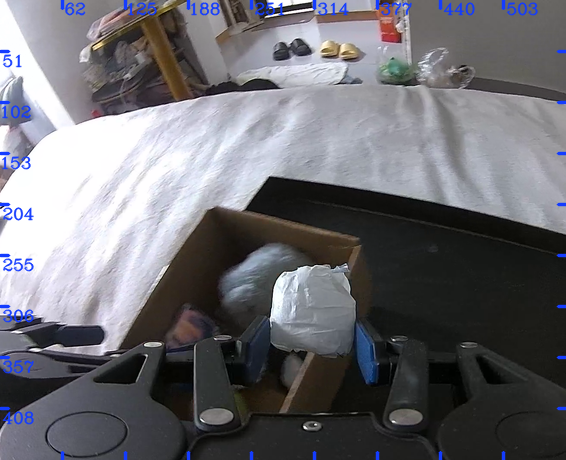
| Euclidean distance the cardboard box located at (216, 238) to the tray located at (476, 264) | 10.4 inches |
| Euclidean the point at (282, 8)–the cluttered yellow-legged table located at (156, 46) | 88.8 inches |
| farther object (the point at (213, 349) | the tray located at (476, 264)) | the tray located at (476, 264) |
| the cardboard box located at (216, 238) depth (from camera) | 12.2 inches |
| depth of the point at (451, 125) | 17.2 inches |
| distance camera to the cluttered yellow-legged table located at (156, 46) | 40.0 inches |
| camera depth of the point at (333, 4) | 82.2 inches |
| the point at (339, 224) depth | 14.4 inches |
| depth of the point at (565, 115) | 14.7 inches |
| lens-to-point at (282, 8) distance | 104.1 inches |
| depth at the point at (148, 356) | 3.2 inches |
